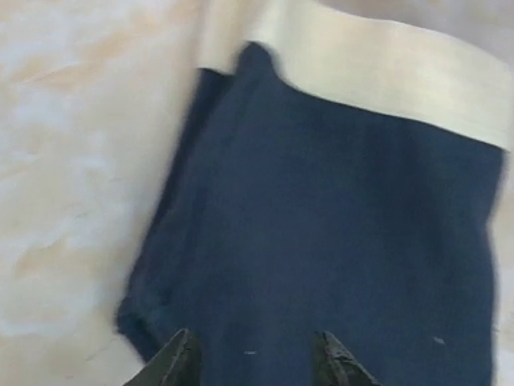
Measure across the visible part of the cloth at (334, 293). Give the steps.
Actual size ≈ 15.2 cm
Edge pixels: (146, 236), (492, 342)
Size in the image = √((492 - 146)² + (342 - 236)²) = 362 px
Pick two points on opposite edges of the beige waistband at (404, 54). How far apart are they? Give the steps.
Actual size ≈ 13.8 cm
Edge pixels: (211, 3), (513, 83)
Size in the image = √((513 - 211)² + (83 - 3)²) = 312 px
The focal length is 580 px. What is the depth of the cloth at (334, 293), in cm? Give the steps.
Depth = focal length × actual size / size in the image = 580 × 15.2 / 362 = 24.4 cm
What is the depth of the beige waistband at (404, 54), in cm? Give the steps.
Depth = focal length × actual size / size in the image = 580 × 13.8 / 312 = 25.7 cm
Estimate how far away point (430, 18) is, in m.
0.265
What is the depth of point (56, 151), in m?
0.214
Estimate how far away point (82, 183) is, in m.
0.216
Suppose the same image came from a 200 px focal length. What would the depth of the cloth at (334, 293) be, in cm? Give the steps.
Depth = focal length × actual size / size in the image = 200 × 15.2 / 362 = 8.4 cm
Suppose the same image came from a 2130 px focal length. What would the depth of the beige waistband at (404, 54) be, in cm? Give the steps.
Depth = focal length × actual size / size in the image = 2130 × 13.8 / 312 = 94.2 cm
